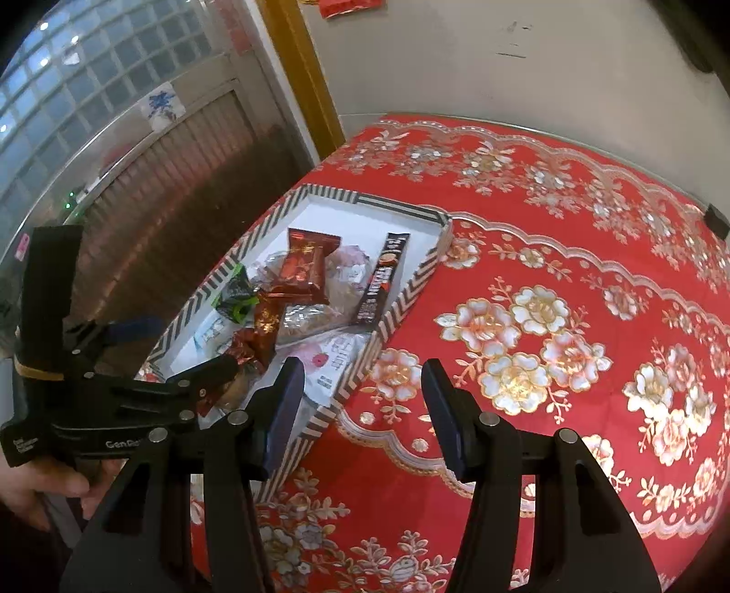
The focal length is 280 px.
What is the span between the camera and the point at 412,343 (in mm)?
247

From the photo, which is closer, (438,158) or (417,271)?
(417,271)

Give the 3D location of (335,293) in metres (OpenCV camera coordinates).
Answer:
(-0.023, -0.004, 0.240)

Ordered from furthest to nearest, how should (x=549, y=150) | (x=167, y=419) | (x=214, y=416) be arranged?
1. (x=549, y=150)
2. (x=214, y=416)
3. (x=167, y=419)

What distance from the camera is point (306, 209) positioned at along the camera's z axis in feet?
1.291

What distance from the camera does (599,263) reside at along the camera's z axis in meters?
0.234

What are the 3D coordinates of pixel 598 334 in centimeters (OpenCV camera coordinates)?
(22.6, 3.4, 19.7)

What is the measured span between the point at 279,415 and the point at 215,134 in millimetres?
609

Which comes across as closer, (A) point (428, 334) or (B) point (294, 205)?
(A) point (428, 334)

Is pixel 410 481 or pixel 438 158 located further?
pixel 438 158

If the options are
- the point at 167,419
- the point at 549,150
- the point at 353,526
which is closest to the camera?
the point at 167,419

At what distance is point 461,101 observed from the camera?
18.16 inches

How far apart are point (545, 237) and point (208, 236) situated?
24.55 inches

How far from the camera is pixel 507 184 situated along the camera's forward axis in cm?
33.4

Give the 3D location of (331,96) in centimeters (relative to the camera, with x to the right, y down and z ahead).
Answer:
(-8.0, -53.5, 60.5)

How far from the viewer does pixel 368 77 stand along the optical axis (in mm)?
514

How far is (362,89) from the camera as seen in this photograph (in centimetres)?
55.0

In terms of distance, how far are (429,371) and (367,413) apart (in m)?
0.133

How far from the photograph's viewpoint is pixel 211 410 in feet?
0.793

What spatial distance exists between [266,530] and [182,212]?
1.853 feet

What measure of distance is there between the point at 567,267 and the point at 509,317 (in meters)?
0.100

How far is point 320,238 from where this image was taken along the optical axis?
0.809 feet

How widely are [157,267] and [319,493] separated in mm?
527
